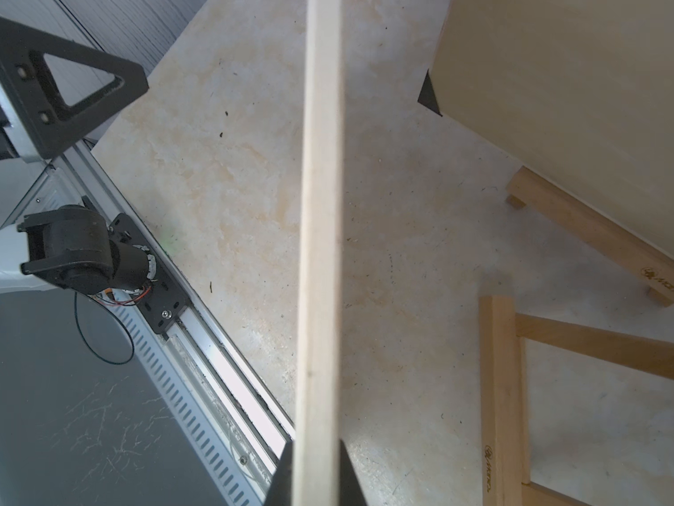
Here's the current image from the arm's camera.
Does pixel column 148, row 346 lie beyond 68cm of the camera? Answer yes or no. no
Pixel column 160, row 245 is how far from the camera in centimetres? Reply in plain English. That's 45.2cm.
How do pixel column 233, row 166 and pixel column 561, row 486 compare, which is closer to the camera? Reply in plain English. Pixel column 561, row 486 is in front.
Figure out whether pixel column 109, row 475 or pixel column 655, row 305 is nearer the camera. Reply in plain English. Pixel column 655, row 305 is closest.
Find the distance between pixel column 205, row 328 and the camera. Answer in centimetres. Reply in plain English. Roughly 40.9cm.
